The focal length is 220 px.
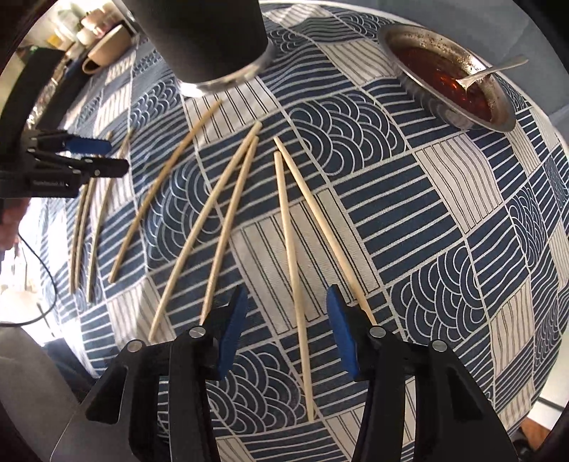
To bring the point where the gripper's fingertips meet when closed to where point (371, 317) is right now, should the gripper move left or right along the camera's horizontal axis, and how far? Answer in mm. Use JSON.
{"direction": "right", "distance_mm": 52}

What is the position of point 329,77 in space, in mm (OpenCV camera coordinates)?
(40, -139, 152)

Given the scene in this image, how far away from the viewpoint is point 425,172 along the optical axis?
0.426 ft

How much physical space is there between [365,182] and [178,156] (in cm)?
14.6

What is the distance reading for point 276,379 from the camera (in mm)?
122

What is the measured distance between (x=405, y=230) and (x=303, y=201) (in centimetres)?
6.9

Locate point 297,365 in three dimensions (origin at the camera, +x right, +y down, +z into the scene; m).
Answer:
(0.008, 0.082, 0.122)

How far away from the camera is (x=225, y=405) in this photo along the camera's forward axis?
122mm

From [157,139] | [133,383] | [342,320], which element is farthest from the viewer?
[157,139]

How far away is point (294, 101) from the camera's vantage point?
152 millimetres

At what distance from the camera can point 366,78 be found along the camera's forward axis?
0.485 ft

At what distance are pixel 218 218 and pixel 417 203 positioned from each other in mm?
136

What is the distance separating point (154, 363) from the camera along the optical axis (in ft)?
0.200

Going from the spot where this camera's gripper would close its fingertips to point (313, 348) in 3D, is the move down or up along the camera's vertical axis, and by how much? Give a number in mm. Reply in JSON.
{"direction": "down", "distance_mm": 34}

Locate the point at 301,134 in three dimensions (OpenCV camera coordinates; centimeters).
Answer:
(1.3, -7.3, 14.5)

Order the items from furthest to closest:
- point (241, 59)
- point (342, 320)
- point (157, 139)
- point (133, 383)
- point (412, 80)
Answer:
1. point (157, 139)
2. point (241, 59)
3. point (412, 80)
4. point (342, 320)
5. point (133, 383)

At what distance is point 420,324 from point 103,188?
1.011 ft

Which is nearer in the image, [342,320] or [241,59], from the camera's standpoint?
[342,320]

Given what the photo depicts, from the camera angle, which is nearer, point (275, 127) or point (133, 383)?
point (133, 383)

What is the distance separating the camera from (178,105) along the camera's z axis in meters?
0.171

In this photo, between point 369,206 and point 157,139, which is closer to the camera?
point 369,206

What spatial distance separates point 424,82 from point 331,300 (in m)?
0.154

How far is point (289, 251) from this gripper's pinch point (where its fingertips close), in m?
0.028

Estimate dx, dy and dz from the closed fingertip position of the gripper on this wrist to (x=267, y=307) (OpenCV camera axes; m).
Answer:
(-0.011, 0.008, 0.001)

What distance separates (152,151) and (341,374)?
23.6 centimetres

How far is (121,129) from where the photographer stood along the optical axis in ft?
0.595

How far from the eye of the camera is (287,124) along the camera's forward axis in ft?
0.487
